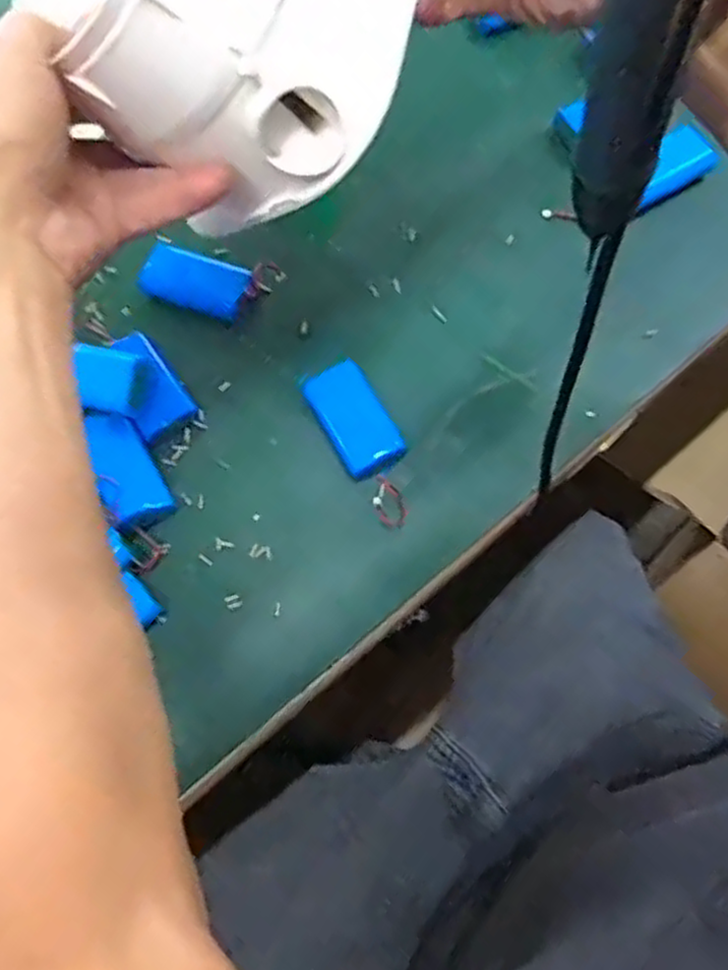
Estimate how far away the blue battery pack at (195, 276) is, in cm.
49.3
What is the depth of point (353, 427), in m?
0.456
